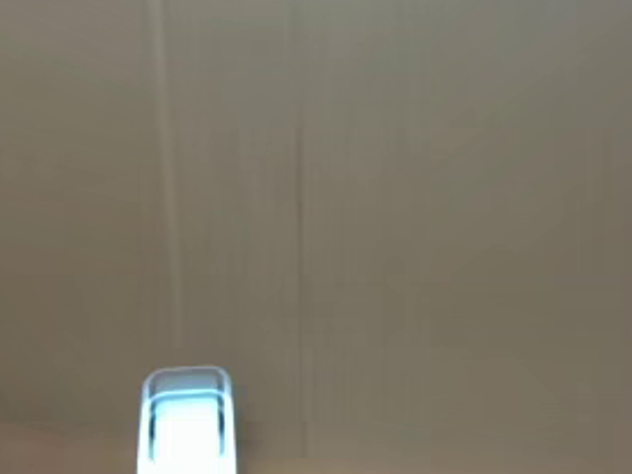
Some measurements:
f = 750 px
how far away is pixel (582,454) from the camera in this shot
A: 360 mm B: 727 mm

B

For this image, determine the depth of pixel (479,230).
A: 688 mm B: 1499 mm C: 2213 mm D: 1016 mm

A

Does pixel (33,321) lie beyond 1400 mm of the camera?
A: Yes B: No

B

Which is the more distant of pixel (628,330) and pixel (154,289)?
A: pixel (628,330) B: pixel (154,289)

B

